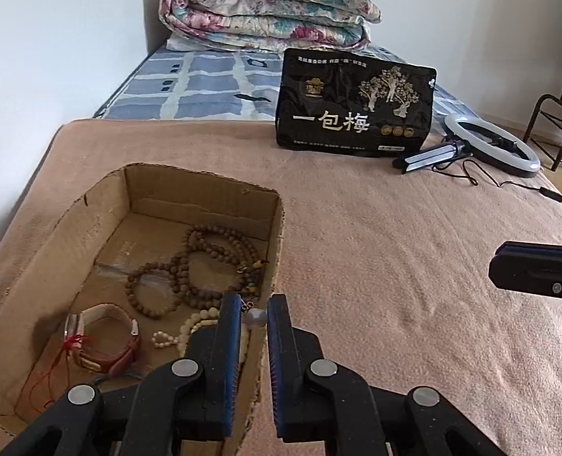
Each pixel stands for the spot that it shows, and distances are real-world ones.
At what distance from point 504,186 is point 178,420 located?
635mm

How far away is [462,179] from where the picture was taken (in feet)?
1.641

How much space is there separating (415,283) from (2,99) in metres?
0.517

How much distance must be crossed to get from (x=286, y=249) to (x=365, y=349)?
0.129 metres

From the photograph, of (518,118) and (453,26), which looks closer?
(453,26)

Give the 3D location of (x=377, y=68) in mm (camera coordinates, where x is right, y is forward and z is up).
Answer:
(140, 419, 221)

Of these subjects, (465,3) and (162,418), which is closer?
(162,418)

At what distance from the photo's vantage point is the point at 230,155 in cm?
45.5

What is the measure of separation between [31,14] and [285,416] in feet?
1.701

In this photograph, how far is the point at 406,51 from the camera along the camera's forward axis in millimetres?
1515

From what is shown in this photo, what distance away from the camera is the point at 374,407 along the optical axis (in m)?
0.067

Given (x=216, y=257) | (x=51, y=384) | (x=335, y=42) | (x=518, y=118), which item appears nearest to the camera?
(x=51, y=384)

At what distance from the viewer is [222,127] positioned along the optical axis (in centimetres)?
50.6

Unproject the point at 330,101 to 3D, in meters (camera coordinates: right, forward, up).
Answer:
(0.072, 0.445, 0.178)

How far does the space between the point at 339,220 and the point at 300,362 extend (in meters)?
0.304

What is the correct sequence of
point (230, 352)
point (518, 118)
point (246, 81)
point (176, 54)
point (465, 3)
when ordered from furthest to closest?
point (518, 118), point (465, 3), point (176, 54), point (246, 81), point (230, 352)

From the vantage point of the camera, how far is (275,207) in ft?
0.996

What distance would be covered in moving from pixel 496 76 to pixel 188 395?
90.89 inches

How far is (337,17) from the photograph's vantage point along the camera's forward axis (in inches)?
37.54

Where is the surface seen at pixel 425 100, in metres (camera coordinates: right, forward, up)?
(0.226, 0.452, 0.192)

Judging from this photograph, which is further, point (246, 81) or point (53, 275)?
point (246, 81)

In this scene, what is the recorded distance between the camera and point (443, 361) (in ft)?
0.829

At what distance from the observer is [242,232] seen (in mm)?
333
